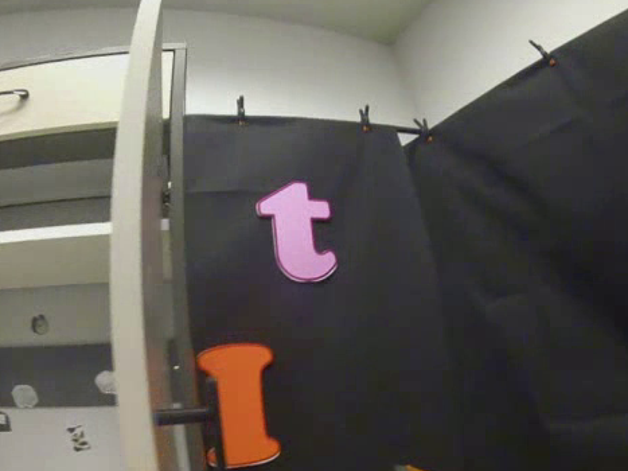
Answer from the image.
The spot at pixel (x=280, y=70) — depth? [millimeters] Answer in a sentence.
The camera is separated from the spot at pixel (x=280, y=70) by 1825 millimeters.
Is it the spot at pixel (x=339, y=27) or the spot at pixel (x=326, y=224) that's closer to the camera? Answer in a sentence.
Of the spot at pixel (x=339, y=27) and the spot at pixel (x=326, y=224), the one in front from the camera's view is the spot at pixel (x=326, y=224).
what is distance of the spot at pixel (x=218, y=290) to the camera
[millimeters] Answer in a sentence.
The depth of the spot at pixel (x=218, y=290) is 980 millimeters.
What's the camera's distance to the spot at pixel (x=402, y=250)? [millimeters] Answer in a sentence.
The range from the camera to the spot at pixel (x=402, y=250) is 1134 millimeters.
